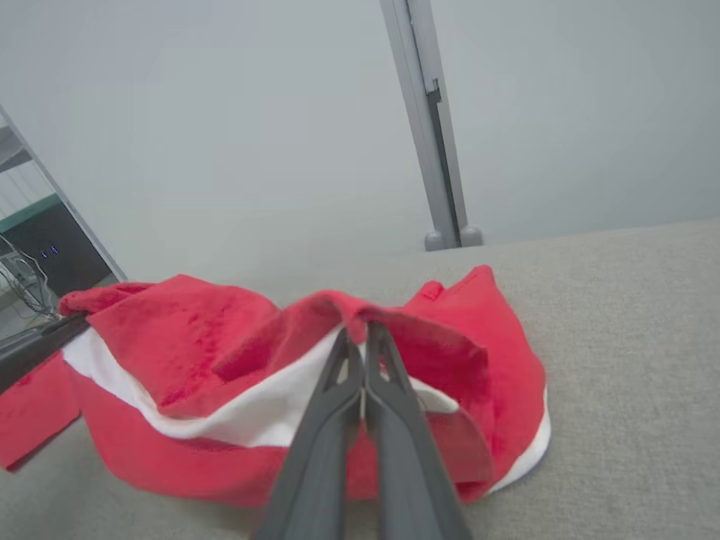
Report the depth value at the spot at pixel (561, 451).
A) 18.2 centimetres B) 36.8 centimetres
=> A) 18.2 centimetres
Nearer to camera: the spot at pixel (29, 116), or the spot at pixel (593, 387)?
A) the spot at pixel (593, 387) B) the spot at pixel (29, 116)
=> A) the spot at pixel (593, 387)
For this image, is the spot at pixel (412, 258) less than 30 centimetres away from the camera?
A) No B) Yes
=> A) No
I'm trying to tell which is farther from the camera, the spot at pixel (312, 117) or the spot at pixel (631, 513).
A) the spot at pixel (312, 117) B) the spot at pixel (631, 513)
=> A) the spot at pixel (312, 117)
